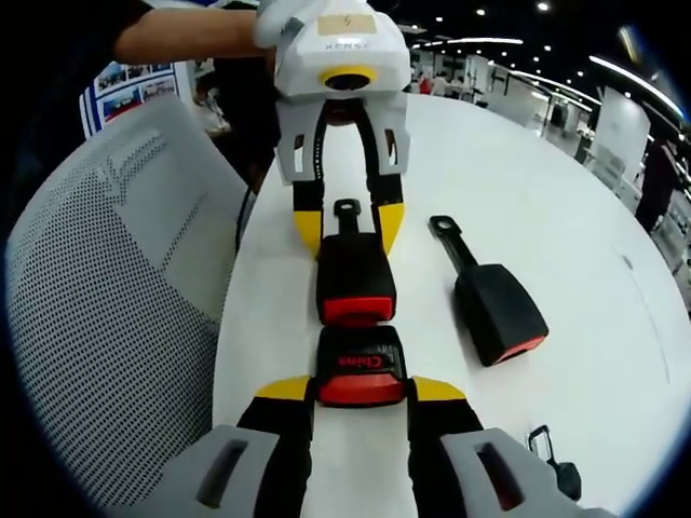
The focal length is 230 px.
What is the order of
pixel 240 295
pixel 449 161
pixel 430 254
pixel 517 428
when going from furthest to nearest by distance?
pixel 449 161 > pixel 430 254 > pixel 240 295 > pixel 517 428

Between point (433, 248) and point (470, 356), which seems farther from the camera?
point (433, 248)

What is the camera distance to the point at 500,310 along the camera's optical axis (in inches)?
5.00

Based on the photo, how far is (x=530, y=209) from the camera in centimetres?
25.7

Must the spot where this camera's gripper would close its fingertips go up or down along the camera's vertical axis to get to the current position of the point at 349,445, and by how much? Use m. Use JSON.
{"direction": "down", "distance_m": 0.043}

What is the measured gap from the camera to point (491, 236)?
217mm

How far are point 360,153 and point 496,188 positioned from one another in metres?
0.231

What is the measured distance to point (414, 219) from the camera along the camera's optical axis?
23.5cm

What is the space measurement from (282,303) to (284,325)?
1.9 centimetres

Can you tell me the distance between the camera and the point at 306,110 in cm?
12.9

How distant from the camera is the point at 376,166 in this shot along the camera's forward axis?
15.9 centimetres

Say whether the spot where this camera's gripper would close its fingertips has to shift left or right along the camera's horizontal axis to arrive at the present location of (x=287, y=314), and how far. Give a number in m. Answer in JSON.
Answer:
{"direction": "left", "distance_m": 0.053}

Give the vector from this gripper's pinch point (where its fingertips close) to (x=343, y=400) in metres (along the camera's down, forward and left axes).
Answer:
(0.006, -0.023, 0.008)

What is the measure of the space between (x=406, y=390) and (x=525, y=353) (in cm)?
11.2

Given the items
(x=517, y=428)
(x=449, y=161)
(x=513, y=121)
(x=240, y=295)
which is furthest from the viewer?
(x=513, y=121)

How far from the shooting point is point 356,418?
0.117m

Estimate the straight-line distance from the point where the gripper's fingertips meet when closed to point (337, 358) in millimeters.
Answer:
23

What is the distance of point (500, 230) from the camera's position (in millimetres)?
224

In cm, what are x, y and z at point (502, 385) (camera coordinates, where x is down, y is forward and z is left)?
(8.3, 12.0, -10.6)

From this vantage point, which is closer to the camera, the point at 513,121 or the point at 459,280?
the point at 459,280

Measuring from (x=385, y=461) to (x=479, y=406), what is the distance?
2.75 inches

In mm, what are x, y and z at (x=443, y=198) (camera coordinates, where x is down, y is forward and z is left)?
(-88, 264, -115)

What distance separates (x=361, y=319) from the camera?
14.2 cm

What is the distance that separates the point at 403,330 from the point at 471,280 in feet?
0.202

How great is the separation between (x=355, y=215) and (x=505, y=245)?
0.550 ft

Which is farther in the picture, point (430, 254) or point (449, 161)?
point (449, 161)

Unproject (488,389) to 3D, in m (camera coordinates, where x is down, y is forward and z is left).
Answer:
(0.083, 0.121, -0.093)
